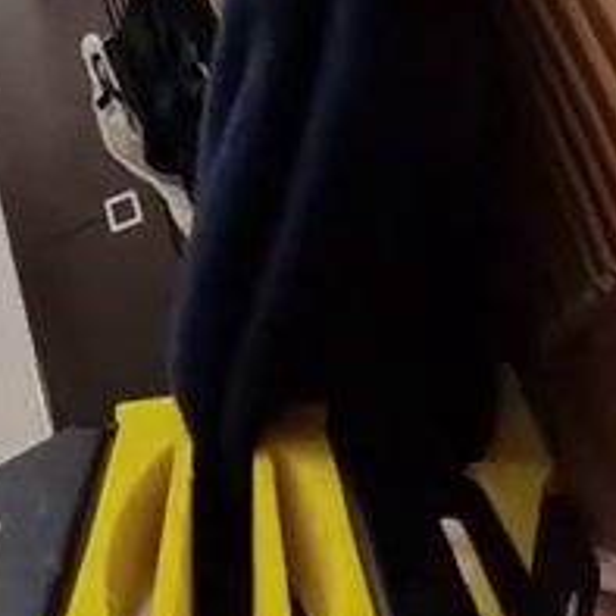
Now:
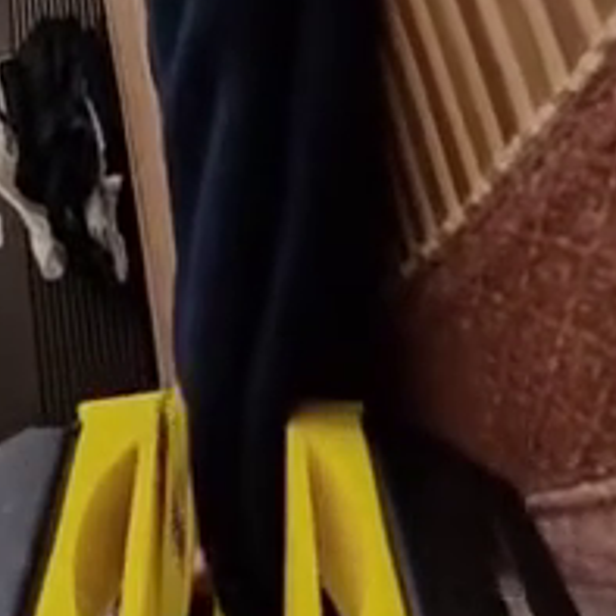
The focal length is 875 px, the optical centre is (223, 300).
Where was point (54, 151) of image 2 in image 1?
[178, 120]
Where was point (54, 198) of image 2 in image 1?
[187, 168]
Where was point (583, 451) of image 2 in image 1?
out of view
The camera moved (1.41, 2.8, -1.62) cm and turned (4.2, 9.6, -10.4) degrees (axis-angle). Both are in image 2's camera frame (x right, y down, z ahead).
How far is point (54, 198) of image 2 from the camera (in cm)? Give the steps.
Same point in image 1: (187, 168)
Lens distortion: small
Corrected for the turn = (187, 168) rotated by (-4.2, -9.6, 10.4) degrees = (59, 213)
Parallax in y = 213 - 198 = 15 px
Pixels from centre = 213 - 300 = -87 px
Depth = (focal length * move down - pixels from centre * move ahead) / parallax = (875 * 2.8 - (-87) * (-1.62)) / 15 = (2450 - 140.94) / 15 = 2309.06 / 15 = 153.9 cm
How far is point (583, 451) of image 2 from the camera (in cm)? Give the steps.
Same point in image 1: out of view, so can't triangulate
Depth ≈ 13.3 cm
